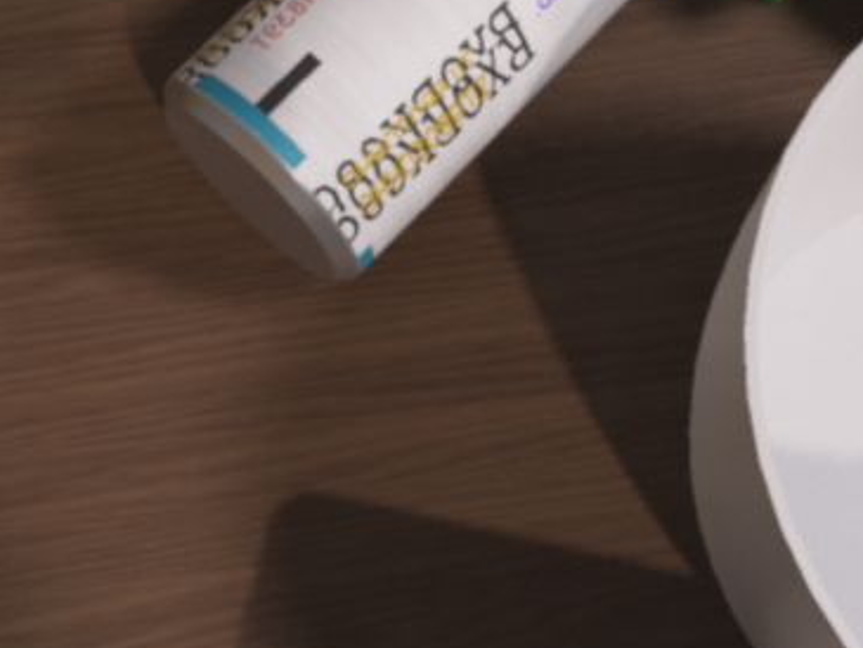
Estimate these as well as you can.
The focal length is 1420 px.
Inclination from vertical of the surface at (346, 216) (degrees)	34
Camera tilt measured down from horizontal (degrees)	74
